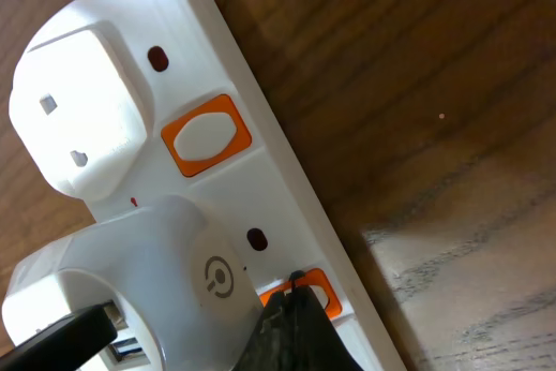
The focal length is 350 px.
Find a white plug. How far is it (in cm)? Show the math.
Pixel: (74, 112)
Edges: (39, 46), (116, 185)
Size in pixels = √((116 - 39)² + (185 - 46)²) = 159 px
Actual size ≈ 4.4 cm
Distance from the camera = focal length × actual size / size in pixels = 350 × 4.4 / 159 = 9.7 cm
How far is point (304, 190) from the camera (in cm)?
10.4
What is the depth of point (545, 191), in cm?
8.9
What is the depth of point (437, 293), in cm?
10.8
